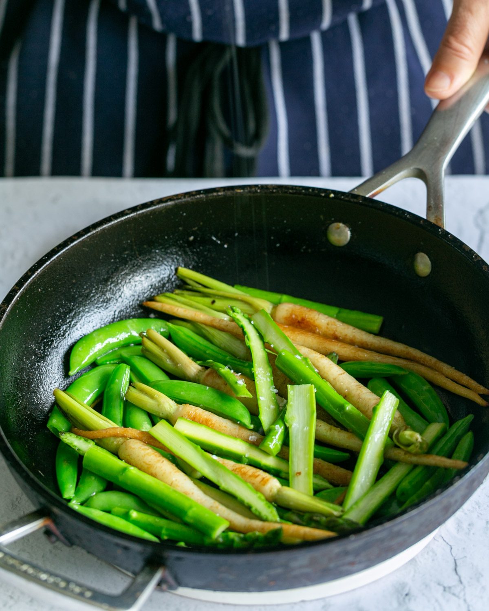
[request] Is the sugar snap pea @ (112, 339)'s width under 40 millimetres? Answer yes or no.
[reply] Yes.
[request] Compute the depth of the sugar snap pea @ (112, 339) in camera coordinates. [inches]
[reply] 24.1 inches, roughly.
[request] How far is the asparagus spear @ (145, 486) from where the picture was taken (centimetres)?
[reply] Roughly 48.8 centimetres.
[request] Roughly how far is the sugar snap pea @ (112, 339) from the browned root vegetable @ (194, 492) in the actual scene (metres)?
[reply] Estimated: 0.154 metres.
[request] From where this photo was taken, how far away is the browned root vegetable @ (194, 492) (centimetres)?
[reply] Looks like 49.0 centimetres.
